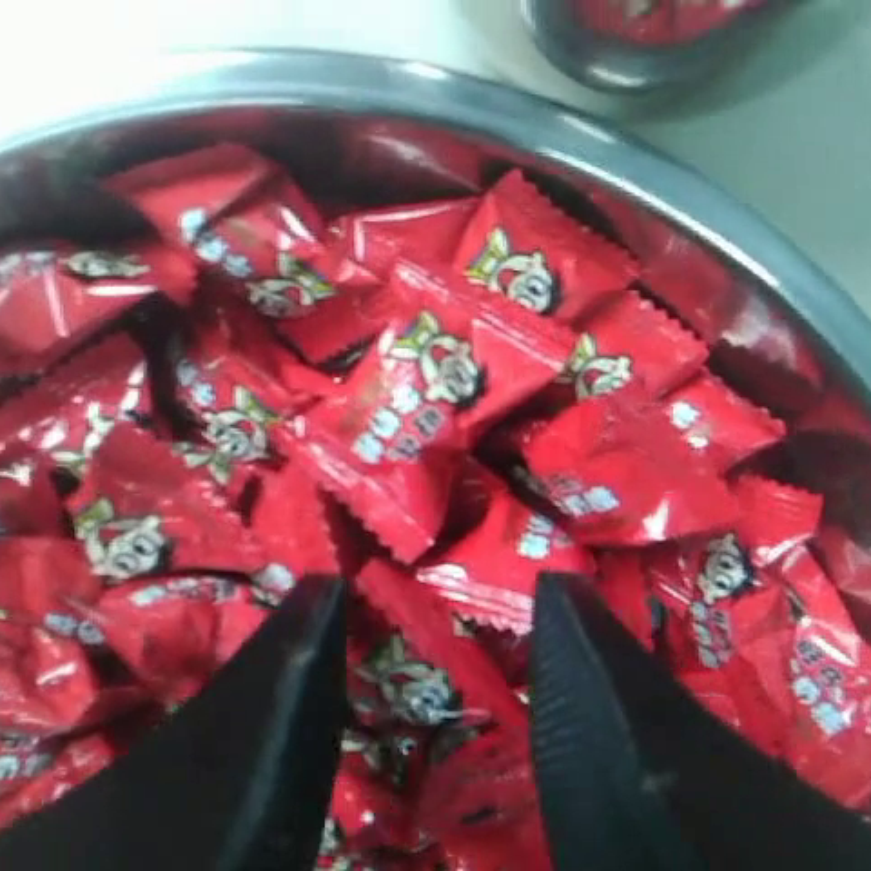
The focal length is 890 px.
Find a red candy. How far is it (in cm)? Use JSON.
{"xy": [523, 249], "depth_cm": 14.0}
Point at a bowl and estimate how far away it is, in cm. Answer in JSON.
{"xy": [369, 127], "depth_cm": 13.3}
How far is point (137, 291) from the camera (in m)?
0.132
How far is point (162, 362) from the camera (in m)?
0.152
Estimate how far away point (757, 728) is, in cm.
15.8
